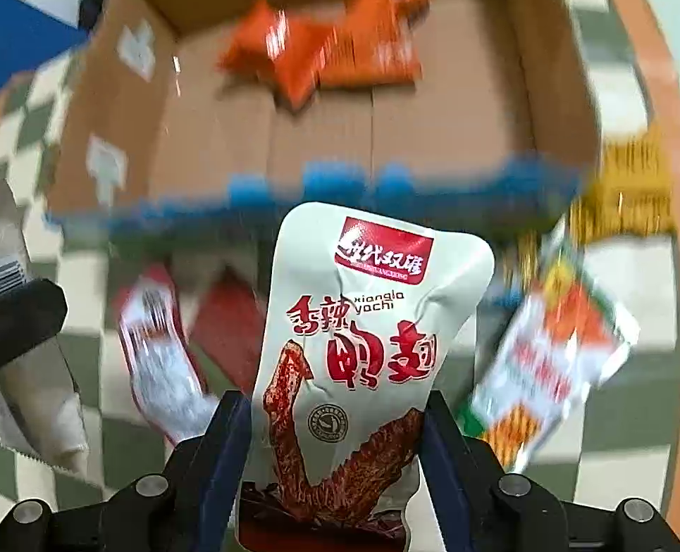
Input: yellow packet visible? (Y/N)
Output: Y
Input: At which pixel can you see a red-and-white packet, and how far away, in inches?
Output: column 165, row 362, 14.2in
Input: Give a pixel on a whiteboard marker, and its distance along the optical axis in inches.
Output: This photo doesn't show any whiteboard marker.
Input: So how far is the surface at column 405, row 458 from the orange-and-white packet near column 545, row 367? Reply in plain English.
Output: The surface at column 405, row 458 and the orange-and-white packet near column 545, row 367 are 8.7in apart.
